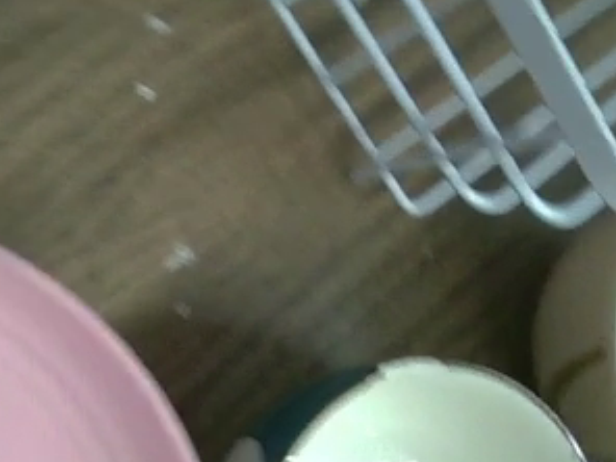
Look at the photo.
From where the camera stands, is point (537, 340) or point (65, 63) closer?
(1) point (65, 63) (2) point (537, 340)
1

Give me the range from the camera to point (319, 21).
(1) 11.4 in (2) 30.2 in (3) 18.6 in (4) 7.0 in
1

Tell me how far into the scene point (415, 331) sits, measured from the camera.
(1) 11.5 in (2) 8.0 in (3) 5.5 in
1

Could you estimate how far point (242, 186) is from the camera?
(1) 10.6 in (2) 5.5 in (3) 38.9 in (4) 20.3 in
1

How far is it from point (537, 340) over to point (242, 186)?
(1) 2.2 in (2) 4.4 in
2

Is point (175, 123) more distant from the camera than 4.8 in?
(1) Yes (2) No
1

